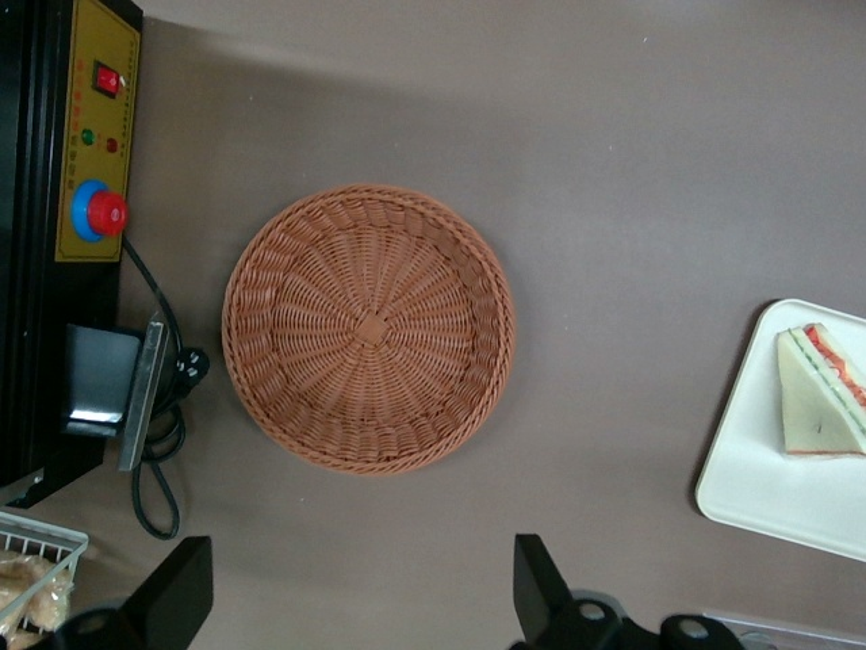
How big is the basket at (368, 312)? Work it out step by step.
Physical span ≈ 28.6 cm
Edge pixels: (222, 329), (513, 329)
Apparent span = 513 - 222 = 291 px
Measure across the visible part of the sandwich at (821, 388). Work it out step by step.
Physical span ≈ 13.8 cm
Edge pixels: (821, 324), (821, 452)
Apparent span = 452 - 324 = 128 px
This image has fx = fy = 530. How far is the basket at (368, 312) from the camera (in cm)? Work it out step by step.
Depth = focal length · physical span / apparent span = 530 · 28.6 / 291 = 52.1 cm
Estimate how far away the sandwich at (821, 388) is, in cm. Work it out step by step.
Depth = focal length · physical span / apparent span = 530 · 13.8 / 128 = 57.1 cm
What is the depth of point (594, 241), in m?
0.559
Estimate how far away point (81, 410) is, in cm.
50.0
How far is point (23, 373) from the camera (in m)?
0.442
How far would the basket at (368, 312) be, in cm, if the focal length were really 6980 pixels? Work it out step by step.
Depth = focal length · physical span / apparent span = 6980 · 28.6 / 291 = 686.0 cm
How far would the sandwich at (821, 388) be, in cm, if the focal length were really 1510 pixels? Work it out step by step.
Depth = focal length · physical span / apparent span = 1510 · 13.8 / 128 = 162.8 cm
